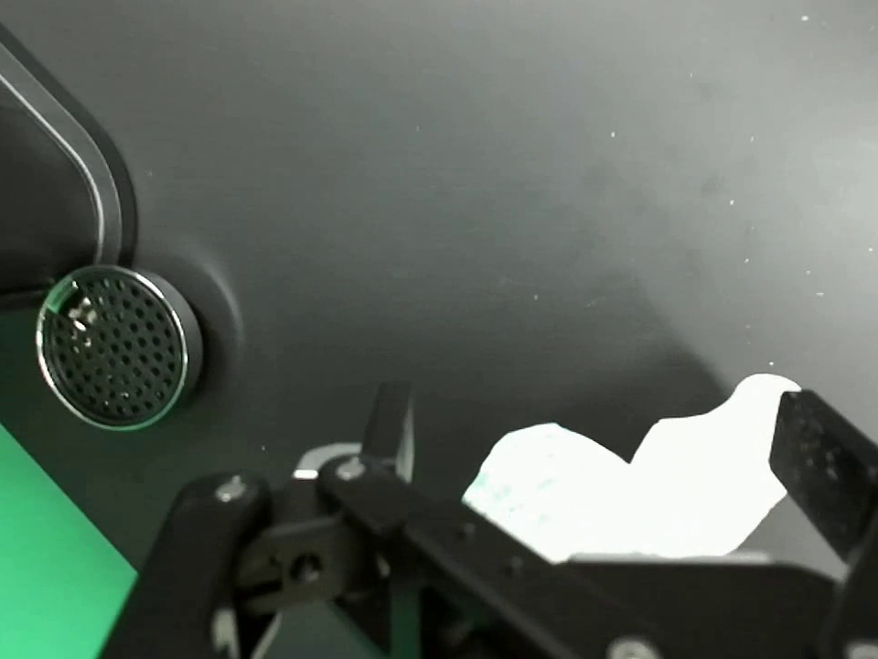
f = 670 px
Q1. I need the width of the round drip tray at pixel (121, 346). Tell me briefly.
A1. Something like 89 millimeters.

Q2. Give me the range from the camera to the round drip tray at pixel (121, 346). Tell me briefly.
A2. 359 millimeters.

